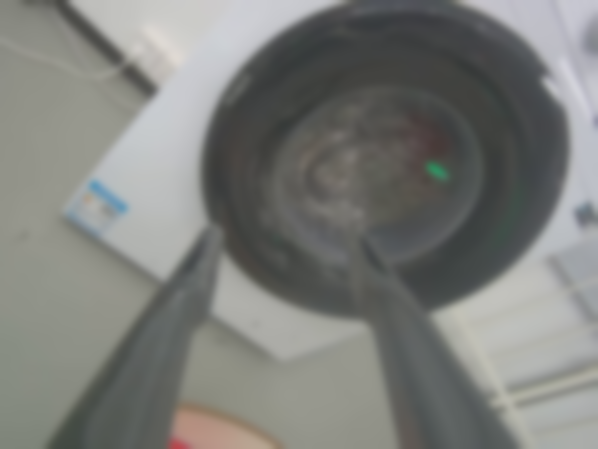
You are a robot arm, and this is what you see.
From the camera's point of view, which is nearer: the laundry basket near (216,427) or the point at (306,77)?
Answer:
The point at (306,77).
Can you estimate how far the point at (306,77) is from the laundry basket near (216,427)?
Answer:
About 0.534 meters.
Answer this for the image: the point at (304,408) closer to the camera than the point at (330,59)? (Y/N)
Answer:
N.
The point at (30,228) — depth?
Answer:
About 0.531 meters.
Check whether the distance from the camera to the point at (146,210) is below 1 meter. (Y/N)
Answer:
Y.
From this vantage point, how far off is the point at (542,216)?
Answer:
About 0.430 meters.
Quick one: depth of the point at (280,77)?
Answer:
About 0.371 meters.
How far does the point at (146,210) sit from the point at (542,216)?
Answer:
About 0.630 meters.
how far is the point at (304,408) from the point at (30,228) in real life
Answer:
About 0.757 meters.
